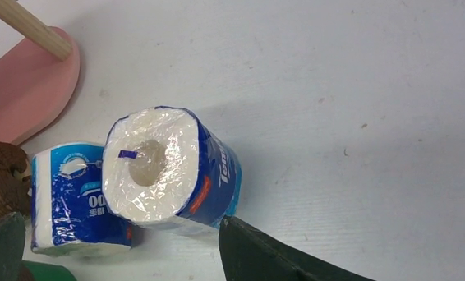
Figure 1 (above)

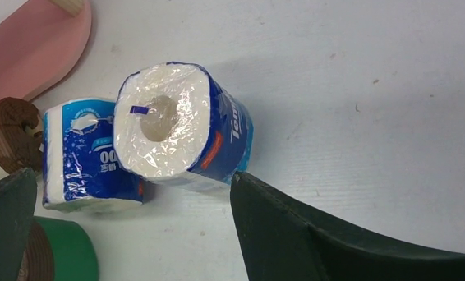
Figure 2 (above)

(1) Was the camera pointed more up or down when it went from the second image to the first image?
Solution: Up
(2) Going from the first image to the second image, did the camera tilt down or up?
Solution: Down
